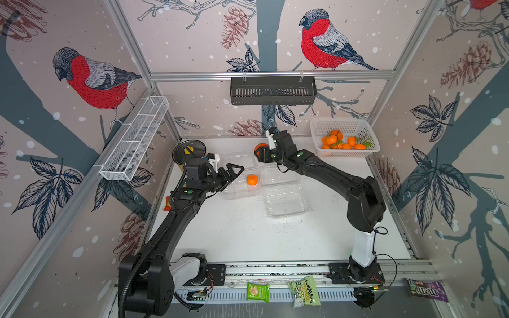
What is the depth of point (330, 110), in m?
1.152
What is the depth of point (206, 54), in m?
0.900
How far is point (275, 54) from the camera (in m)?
0.909
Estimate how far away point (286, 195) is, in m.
0.970
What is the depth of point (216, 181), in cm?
69.7
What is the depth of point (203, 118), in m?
1.174
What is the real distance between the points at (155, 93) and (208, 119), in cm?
31.1
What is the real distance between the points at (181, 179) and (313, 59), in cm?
79.6
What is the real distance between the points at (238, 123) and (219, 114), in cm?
12.7
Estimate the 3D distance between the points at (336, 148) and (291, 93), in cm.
40.5
